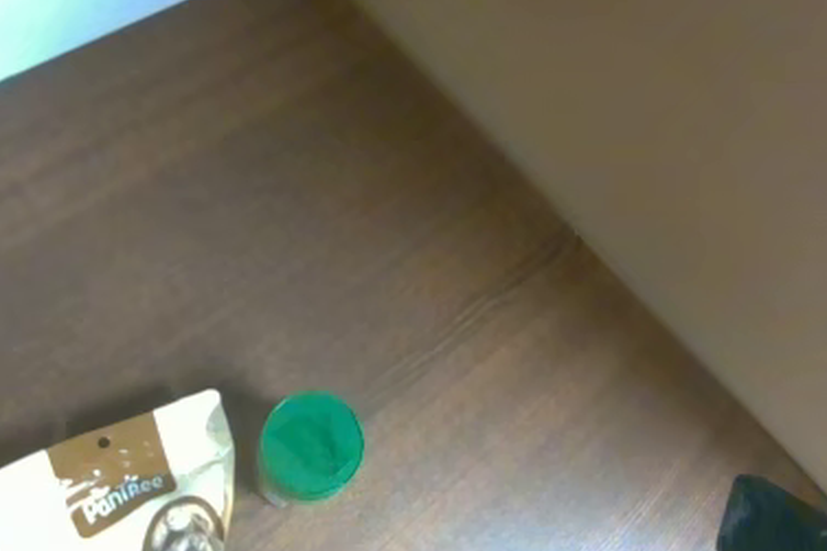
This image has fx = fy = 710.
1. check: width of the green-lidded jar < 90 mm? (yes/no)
yes
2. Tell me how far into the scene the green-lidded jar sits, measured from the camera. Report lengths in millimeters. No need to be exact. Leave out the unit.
452
